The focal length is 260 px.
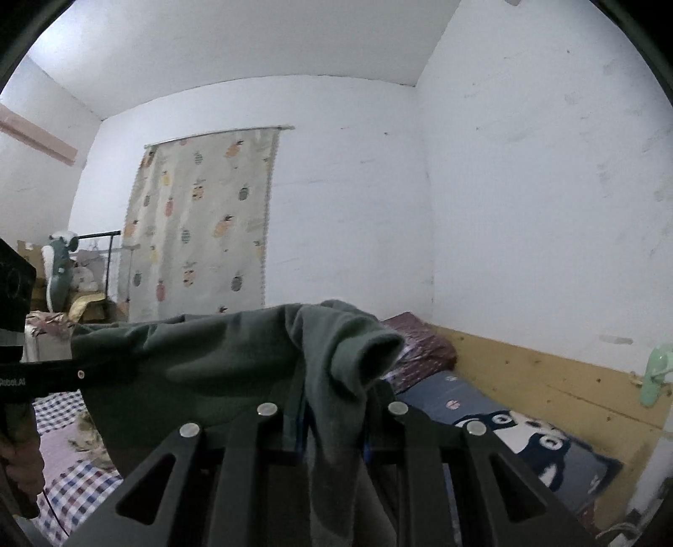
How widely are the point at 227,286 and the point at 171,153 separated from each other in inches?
47.19

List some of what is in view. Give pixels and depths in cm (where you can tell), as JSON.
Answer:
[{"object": "wooden headboard", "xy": [547, 379]}, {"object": "blue pillow", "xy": [526, 438], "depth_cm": 44.4}, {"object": "fruit-print curtain", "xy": [202, 232], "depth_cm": 153.7}]

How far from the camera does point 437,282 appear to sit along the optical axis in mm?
1528

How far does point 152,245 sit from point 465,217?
2016 millimetres

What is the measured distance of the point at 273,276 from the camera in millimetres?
1558

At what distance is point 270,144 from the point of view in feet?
5.123

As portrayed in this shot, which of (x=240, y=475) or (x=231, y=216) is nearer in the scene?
(x=240, y=475)

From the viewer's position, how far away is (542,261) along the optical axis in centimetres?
66.6

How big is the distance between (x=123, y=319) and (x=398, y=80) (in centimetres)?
292.2

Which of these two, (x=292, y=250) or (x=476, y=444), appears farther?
(x=292, y=250)

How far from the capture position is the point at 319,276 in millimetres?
1571

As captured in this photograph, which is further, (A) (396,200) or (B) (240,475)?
(A) (396,200)

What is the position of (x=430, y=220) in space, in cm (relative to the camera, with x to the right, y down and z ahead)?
(66.6, -48.2, 161.3)

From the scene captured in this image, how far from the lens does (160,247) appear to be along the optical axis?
1514 millimetres

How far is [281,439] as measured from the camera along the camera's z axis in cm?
7.0

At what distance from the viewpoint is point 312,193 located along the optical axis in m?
1.574

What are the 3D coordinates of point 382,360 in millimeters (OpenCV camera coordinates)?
(17, 23, 86)

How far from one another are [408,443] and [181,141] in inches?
88.78
